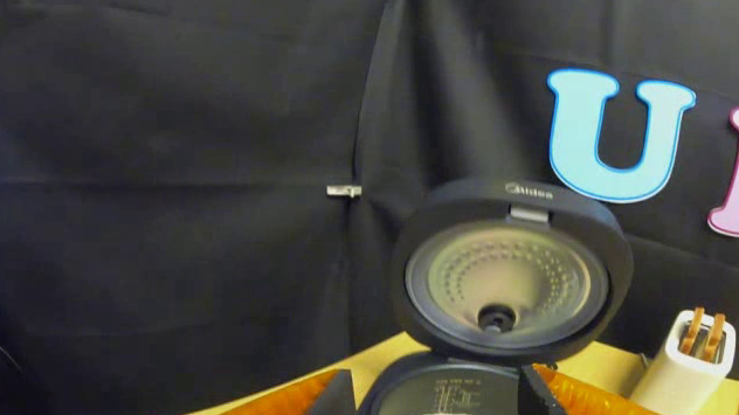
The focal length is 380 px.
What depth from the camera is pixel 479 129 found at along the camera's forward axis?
841 millimetres

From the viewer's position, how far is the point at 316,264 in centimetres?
100.4

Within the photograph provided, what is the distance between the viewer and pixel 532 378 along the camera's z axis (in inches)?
4.82

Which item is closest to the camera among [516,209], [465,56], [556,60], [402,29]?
[516,209]

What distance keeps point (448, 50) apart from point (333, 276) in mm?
766

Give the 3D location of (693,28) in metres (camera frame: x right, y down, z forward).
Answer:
(0.648, -0.432, 0.461)

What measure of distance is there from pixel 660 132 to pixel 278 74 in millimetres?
856

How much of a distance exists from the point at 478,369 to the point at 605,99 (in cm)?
65.2

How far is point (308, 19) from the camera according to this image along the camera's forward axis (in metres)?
0.829

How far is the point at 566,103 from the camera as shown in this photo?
0.696 meters

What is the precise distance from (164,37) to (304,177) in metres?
0.523

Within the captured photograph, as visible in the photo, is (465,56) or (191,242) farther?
(465,56)

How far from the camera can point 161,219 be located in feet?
2.323

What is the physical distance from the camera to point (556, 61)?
70.0 centimetres

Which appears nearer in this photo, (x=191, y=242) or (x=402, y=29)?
(x=191, y=242)

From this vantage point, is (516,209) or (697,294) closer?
(516,209)

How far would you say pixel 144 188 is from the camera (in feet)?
2.204

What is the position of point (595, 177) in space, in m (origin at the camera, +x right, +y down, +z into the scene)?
(0.463, -0.071, 0.665)

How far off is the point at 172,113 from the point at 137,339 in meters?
0.559

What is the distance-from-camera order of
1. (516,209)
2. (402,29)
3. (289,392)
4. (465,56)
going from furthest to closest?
(402,29), (465,56), (516,209), (289,392)

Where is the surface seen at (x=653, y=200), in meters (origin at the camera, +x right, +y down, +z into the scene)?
(0.555, -0.013, 0.582)

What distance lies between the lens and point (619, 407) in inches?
3.35

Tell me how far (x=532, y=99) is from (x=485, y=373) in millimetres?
668
